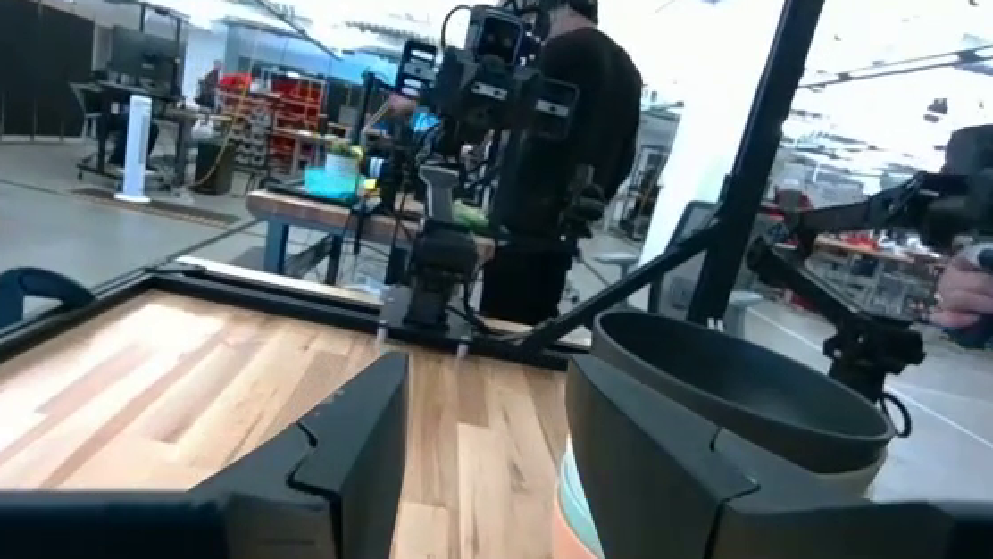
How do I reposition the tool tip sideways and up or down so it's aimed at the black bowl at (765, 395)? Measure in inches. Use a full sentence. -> Centering the claw on the black bowl means moving it 7.3 in right and 5.1 in down.
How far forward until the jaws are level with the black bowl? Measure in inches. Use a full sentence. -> To be level with the black bowl, the gripper must still advance 8.3 in.
